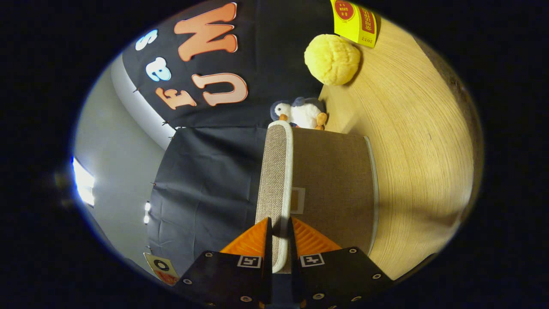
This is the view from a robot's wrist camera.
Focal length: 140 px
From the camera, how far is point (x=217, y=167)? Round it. Approx. 1.01 meters
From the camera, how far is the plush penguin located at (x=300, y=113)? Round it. Approx. 0.47 meters
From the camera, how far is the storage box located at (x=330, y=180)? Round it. Approx. 0.19 meters
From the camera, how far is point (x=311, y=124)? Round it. Approx. 0.48 meters
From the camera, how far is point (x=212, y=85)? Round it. Approx. 0.66 meters
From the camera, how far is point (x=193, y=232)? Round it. Approx. 0.77 meters
